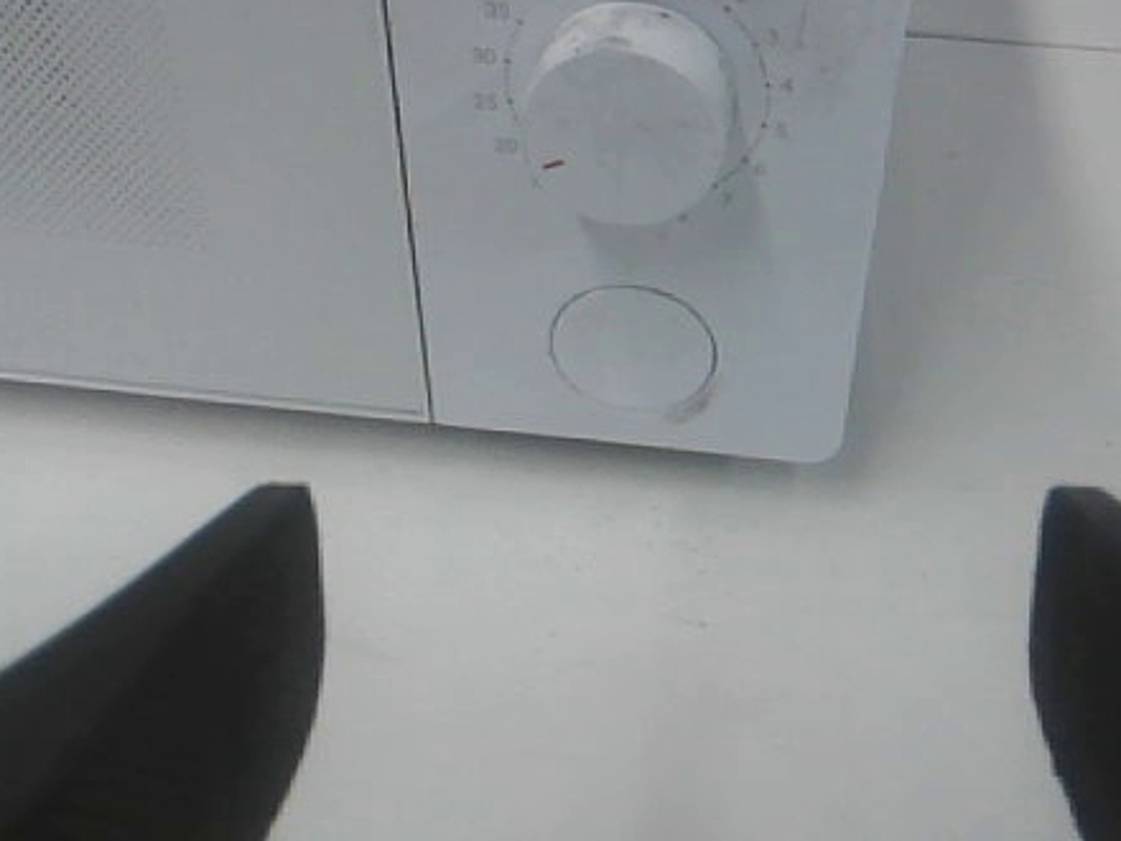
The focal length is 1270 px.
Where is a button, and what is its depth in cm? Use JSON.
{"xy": [635, 347], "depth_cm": 27.0}
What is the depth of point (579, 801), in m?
0.236
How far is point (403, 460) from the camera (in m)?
0.304
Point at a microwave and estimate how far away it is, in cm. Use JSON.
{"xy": [403, 49], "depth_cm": 23.6}
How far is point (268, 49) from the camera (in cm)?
24.0
